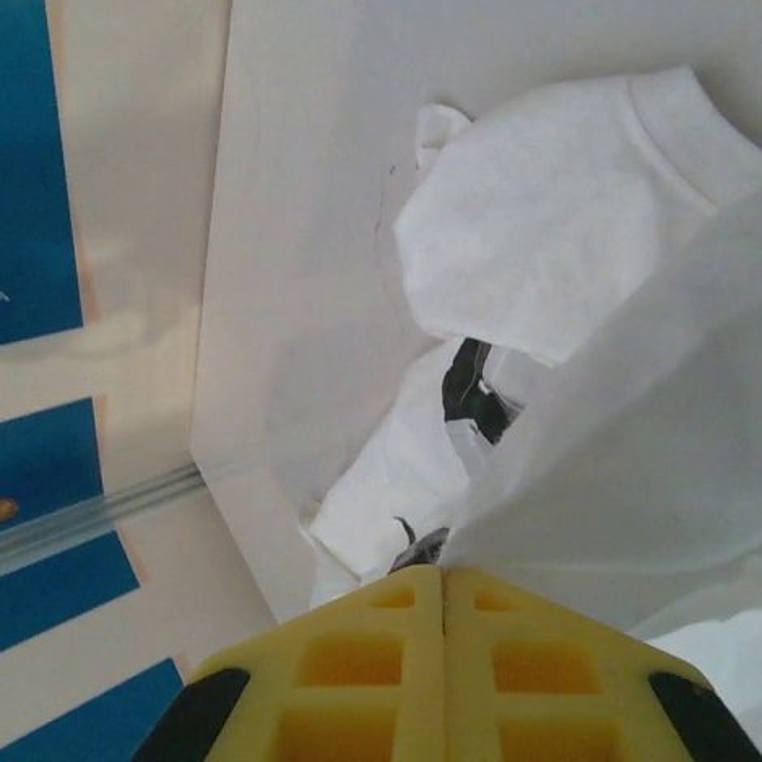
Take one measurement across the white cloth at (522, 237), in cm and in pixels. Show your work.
Physical size ≈ 16.3 cm
Edge pixels: (421, 324), (699, 86)
Size in the image = sqrt((699 - 421)^2 + (324 - 86)^2) = 366 px
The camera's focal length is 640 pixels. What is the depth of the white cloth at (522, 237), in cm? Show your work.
Depth = focal length * physical size / size in the image = 640 * 16.3 / 366 = 28.5 cm
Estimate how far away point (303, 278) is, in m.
0.52
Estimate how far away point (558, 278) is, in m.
0.28
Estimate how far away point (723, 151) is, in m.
0.23
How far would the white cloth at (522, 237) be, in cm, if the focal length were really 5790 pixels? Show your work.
Depth = focal length * physical size / size in the image = 5790 * 16.3 / 366 = 257.9 cm
